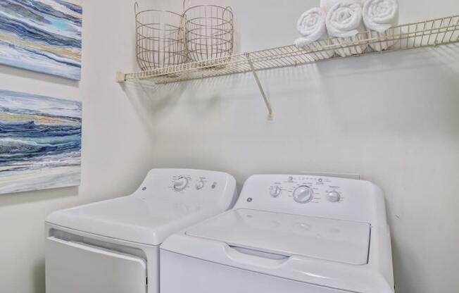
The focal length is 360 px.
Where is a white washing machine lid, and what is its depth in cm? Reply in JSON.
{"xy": [288, 234], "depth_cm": 120.3}
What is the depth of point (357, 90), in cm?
158.1
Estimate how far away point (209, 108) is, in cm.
198.6
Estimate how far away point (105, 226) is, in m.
1.31
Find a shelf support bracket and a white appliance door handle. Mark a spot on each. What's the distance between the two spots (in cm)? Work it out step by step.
Shelf support bracket: pixel (260, 87), depth ≈ 170.9 cm
White appliance door handle: pixel (255, 257), depth ≈ 108.3 cm
Difference in the image plane ≈ 61.5 cm
Depth difference = 170.9 − 108.3 = 62.6 cm
Total distance = √(difference in the image plane² + depth difference²) = √(61.5² + 62.6²) = 87.8 cm
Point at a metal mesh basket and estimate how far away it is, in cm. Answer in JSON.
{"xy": [208, 32], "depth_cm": 198.4}
